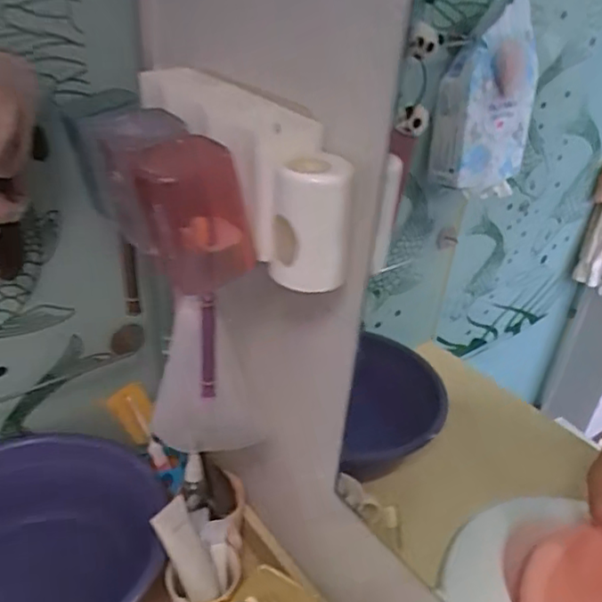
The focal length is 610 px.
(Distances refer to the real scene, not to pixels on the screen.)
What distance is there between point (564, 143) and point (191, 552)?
3.905 feet

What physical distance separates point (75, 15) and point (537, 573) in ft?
2.84

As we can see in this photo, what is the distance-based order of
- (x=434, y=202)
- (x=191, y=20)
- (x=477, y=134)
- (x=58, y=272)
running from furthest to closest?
(x=434, y=202) → (x=477, y=134) → (x=58, y=272) → (x=191, y=20)

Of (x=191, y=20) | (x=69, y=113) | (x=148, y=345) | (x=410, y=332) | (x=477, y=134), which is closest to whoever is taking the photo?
(x=191, y=20)

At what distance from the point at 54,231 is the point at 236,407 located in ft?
1.06

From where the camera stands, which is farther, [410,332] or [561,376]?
[561,376]

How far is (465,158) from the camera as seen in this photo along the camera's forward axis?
3.330 feet

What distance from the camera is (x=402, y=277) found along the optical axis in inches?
47.02

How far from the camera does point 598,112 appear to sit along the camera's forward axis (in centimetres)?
158.2

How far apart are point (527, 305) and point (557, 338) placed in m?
0.30

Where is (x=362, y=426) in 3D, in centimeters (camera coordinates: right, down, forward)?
(8.6, 17.7, 85.7)

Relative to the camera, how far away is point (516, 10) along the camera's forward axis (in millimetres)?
976

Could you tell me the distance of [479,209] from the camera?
4.191ft

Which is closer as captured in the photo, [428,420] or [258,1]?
[258,1]

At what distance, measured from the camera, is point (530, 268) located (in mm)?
1593

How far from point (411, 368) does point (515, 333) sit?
88.7 cm

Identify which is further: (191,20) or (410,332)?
(410,332)

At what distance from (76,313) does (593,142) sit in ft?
4.17

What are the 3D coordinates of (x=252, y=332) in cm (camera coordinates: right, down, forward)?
(-5.5, 3.6, 69.1)

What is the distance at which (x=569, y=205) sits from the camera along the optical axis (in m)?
1.56

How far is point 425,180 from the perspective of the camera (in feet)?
3.52

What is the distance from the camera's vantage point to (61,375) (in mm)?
820

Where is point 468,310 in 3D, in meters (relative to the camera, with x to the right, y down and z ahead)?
(0.414, 0.023, 1.494)
